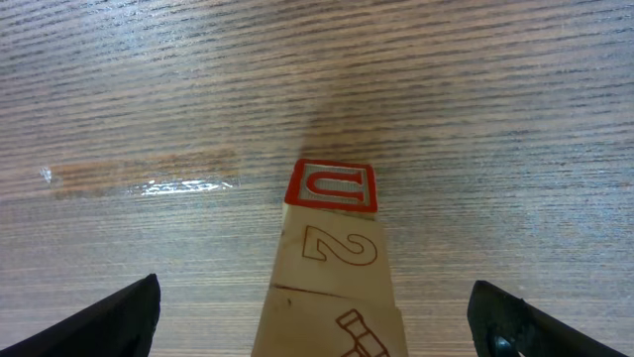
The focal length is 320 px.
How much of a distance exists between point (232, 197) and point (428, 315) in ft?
0.385

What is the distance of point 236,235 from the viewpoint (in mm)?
148

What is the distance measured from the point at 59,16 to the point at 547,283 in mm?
220

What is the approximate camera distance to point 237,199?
13.7 centimetres

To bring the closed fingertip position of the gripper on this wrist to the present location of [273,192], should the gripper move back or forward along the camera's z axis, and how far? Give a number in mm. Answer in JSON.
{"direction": "forward", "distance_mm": 39}

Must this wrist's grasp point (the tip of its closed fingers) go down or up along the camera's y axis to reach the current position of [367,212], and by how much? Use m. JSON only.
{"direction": "up", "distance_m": 0.024}

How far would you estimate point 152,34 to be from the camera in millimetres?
104

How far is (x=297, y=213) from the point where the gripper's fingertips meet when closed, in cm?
2.5

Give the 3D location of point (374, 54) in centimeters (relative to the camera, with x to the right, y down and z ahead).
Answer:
(1.9, -3.9, 10.2)

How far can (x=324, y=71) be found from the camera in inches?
4.18

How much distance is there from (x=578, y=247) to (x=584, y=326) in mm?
57

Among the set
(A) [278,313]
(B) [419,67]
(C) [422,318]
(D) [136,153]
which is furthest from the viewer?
(C) [422,318]

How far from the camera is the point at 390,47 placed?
0.100m

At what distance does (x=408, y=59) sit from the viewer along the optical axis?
0.334 feet

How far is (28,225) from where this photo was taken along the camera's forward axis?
0.158 meters

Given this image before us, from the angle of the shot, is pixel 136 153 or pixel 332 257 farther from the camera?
pixel 136 153

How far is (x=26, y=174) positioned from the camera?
140 mm

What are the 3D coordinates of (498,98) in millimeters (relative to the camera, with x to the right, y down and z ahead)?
(61, -26, 105)

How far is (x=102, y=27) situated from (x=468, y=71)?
0.393 feet

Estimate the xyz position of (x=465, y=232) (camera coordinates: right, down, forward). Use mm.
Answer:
(64, 23, 136)

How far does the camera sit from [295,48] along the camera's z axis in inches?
4.05

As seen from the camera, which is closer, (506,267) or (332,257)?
(332,257)

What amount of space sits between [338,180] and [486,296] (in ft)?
0.183

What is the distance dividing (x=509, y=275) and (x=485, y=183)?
2.14 inches

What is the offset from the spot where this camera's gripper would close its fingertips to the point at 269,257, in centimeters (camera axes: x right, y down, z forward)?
(-2.1, 0.3, 5.9)

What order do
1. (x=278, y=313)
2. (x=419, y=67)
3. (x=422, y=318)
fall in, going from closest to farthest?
1. (x=278, y=313)
2. (x=419, y=67)
3. (x=422, y=318)
